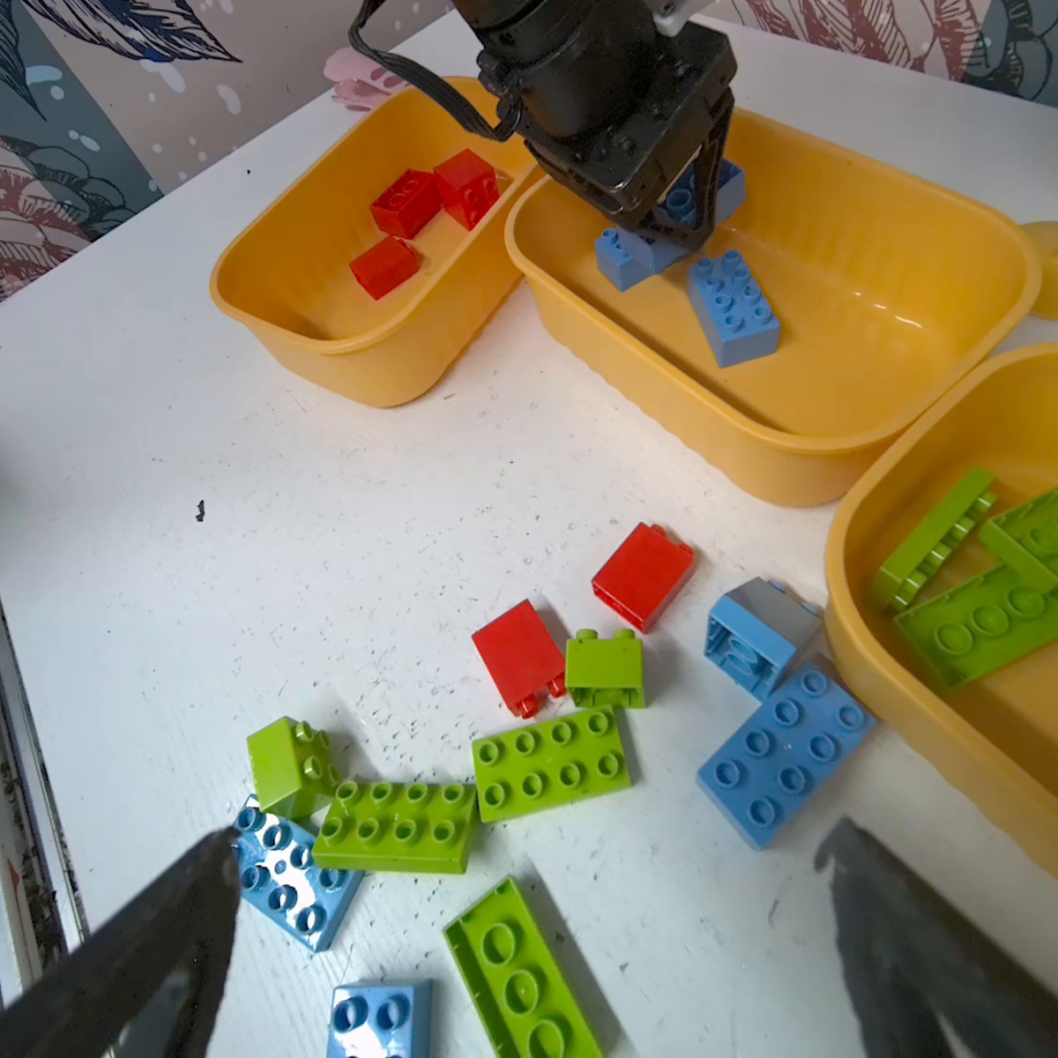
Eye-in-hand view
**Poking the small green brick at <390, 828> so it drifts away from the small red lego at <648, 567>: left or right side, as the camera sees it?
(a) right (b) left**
a

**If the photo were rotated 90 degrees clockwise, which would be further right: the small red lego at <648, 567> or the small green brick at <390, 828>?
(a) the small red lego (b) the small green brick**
a

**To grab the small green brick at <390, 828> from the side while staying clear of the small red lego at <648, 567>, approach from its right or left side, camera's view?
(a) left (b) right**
a

